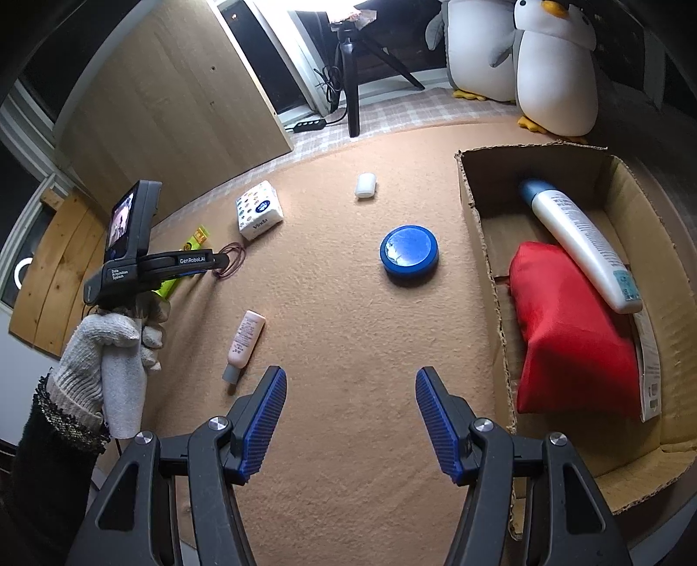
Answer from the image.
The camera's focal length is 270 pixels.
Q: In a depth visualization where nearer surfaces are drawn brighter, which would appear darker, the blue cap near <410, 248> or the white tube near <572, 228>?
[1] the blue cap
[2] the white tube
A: 1
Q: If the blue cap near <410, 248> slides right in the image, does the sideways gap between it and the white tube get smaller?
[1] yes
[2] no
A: 1
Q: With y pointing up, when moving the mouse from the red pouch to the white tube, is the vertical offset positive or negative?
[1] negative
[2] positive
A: 2
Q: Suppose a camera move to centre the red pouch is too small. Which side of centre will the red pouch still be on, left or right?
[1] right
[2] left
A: 1
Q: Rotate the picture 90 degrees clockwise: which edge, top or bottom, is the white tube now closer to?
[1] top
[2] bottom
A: 2
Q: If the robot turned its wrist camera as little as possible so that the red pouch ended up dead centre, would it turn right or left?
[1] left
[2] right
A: 2
